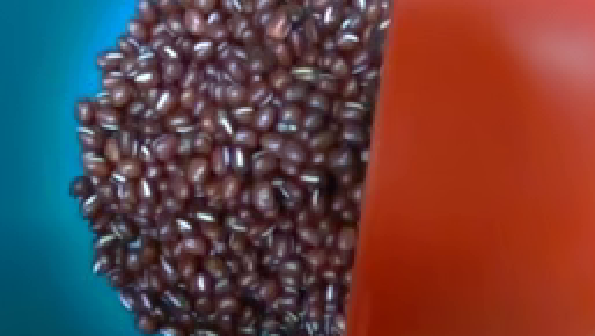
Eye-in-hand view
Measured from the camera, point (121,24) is 21.9 cm away.
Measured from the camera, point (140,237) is 21.4 cm away.
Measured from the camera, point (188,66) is 21.3 cm away.
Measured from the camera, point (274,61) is 20.6 cm away.
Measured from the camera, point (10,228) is 19.5 cm away.
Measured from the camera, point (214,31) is 21.4 cm away.
